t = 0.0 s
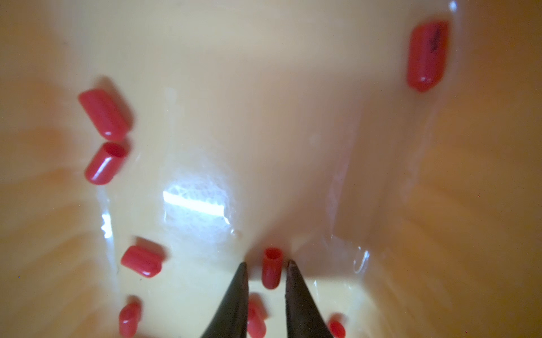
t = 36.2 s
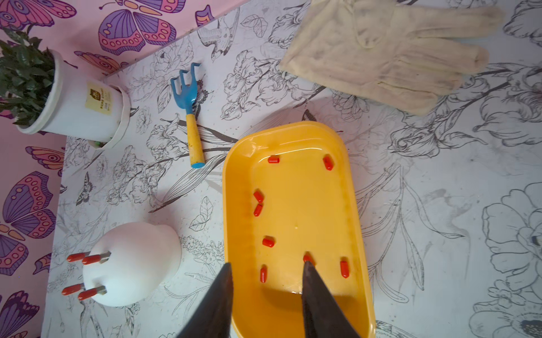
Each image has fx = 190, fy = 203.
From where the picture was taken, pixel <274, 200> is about 30cm away.
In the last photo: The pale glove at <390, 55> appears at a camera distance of 26cm.
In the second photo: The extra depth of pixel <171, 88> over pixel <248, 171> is 12cm.
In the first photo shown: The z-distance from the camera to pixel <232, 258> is 10cm.
